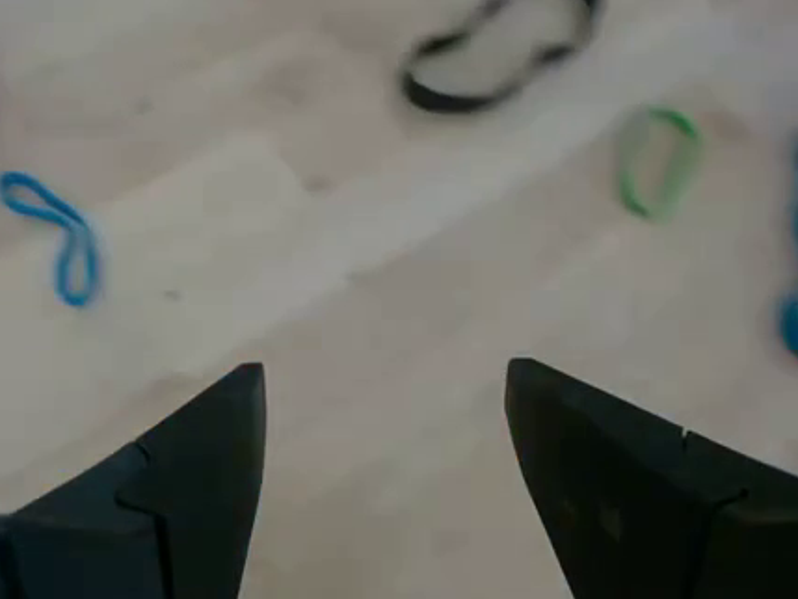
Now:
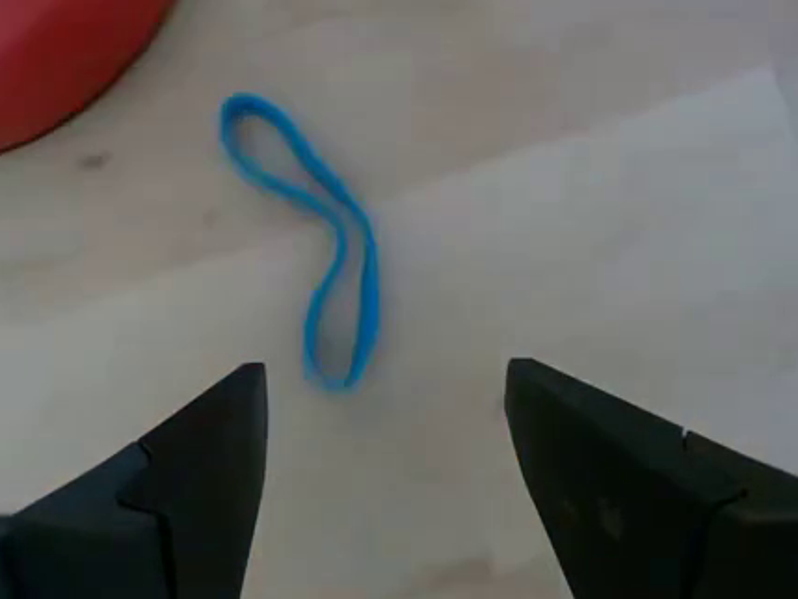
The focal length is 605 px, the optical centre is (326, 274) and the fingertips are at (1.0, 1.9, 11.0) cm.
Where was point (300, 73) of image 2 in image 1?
[41, 160]
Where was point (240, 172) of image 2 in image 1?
[12, 210]
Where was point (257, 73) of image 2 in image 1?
[18, 163]
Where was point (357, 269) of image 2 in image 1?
[83, 246]
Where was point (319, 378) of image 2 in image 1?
[68, 301]
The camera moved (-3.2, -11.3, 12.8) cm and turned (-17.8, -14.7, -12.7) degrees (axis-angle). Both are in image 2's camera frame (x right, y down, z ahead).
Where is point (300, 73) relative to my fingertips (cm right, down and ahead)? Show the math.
In image 1: (41, 160)
Lens distortion: small
With the camera's turn undone = (41, 160) rotated by (17.8, 14.7, 12.7) degrees = (244, -83)
Parallax in y = -83 - 73 = -156 px
Pixels from centre = -83 - 274 = -357 px
Depth = (focal length × move down - pixels from centre × move ahead) / parallax = (605 × (-11.3) - (-357) × 12.8) / (-156) = (-6836.5 - (-4569.6)) / (-156) = -2266.9 / (-156) = 14.5 cm
Right of the camera = (x - centre x) × depth / focal length = (300 - 326) × 14.5 / 605 = -0.6 cm
Down from the camera = (y - centre y) × depth / focal length = (73 - 274) × 14.5 / 605 = -4.8 cm
From the fingertips = (right, down, depth) - fingertips = (-0.6, -4.8, 14.5) - (1.0, 1.9, 11.0) = (-1.6, -6.7, 3.5) cm
Between the fingers? no
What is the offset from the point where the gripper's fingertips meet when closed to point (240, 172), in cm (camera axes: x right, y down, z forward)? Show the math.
In image 1: (12, 210)
Lens distortion: small
With the camera's turn undone = (12, 210) rotated by (17.8, 14.7, 12.7) degrees = (211, -30)
Parallax in y = -30 - 172 = -202 px
Pixels from centre = -30 - 274 = -304 px
Depth = (focal length × move down - pixels from centre × move ahead) / parallax = (605 × (-11.3) - (-304) × 12.8) / (-202) = (-6836.5 - (-3891.2)) / (-202) = -2945.3 / (-202) = 14.6 cm
Right of the camera = (x - centre x) × depth / focal length = (240 - 326) × 14.6 / 605 = -2.1 cm
Down from the camera = (y - centre y) × depth / focal length = (172 - 274) × 14.6 / 605 = -2.5 cm
From the fingertips = (right, down, depth) - fingertips = (-2.1, -2.5, 14.6) - (1.0, 1.9, 11.0) = (-3.1, -4.4, 3.6) cm
Between the fingers? no
